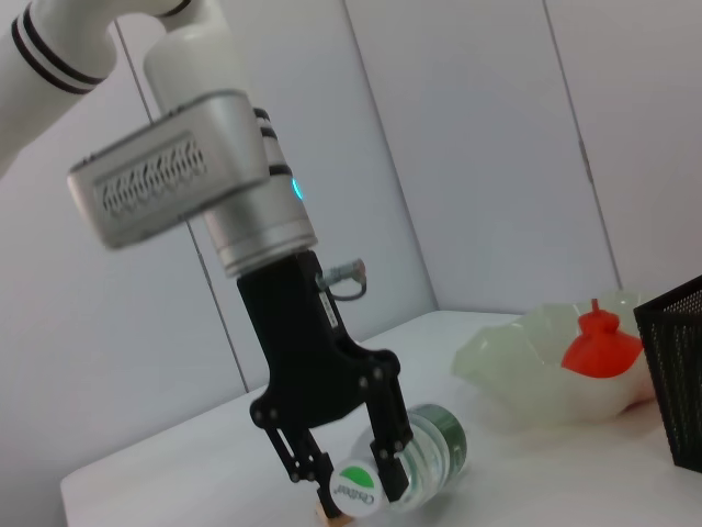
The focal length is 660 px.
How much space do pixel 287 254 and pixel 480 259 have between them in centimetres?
62.3

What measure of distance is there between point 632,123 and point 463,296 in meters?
0.427

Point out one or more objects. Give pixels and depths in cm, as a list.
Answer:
- fruit plate [527,368]: 65.2 cm
- bottle [422,471]: 43.2 cm

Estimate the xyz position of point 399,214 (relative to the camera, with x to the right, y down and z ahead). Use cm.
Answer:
(6.8, -8.1, 108.3)

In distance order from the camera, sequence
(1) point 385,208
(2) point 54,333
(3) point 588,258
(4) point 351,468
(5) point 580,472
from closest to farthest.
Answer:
(4) point 351,468, (5) point 580,472, (3) point 588,258, (2) point 54,333, (1) point 385,208

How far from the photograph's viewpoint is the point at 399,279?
1.083 m

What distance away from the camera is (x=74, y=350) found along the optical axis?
0.874m

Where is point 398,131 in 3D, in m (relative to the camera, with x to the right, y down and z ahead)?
(0.062, -0.206, 1.025)

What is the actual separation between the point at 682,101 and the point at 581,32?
129 mm

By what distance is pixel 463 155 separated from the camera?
906 mm

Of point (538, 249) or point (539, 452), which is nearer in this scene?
point (539, 452)

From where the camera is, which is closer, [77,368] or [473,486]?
[473,486]

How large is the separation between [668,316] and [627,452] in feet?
0.413

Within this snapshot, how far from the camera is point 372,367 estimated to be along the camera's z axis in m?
0.373

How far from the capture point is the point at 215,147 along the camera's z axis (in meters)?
0.336

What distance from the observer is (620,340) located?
54.3 centimetres

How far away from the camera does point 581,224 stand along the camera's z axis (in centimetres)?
76.0

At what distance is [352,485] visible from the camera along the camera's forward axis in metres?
0.408
